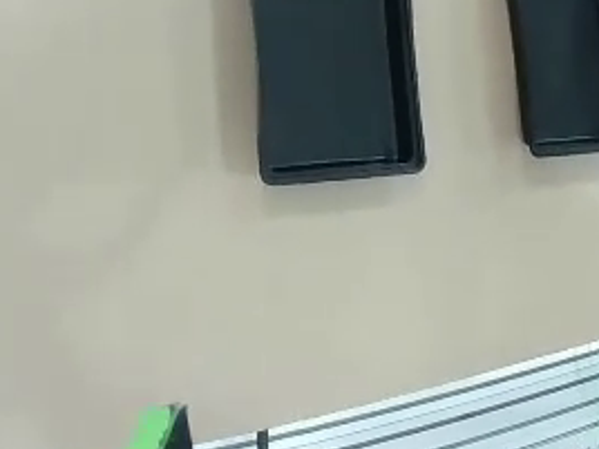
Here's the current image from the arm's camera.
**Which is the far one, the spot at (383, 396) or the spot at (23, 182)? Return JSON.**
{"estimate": "spot at (383, 396)"}

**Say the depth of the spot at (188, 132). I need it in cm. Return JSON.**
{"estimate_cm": 62.1}

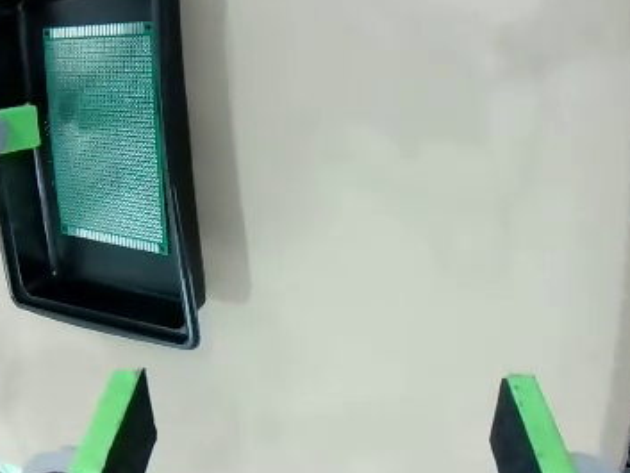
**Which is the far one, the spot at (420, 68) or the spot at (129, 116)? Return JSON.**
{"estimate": "spot at (129, 116)"}

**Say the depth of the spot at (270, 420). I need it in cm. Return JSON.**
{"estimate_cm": 33.8}

